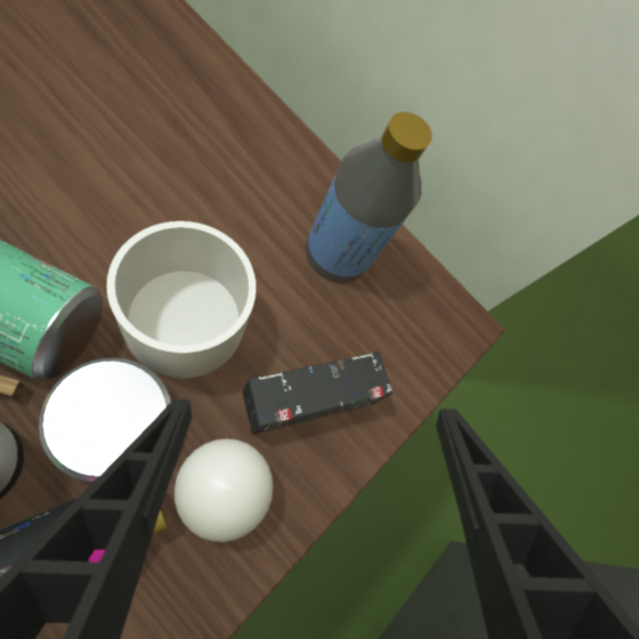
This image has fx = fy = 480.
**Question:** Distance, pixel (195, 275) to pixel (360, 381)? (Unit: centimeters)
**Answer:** 16.8 cm.

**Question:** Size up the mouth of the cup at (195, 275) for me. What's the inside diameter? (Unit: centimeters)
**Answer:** 9.0 cm.

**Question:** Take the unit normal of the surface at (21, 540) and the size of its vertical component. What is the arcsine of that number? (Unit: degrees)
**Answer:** 57°.

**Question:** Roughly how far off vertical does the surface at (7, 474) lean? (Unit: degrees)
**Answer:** 0°.

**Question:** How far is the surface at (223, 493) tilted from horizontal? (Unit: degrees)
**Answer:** 8°.

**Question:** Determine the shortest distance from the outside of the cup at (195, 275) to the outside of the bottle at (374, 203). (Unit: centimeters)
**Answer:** 7.5 cm.

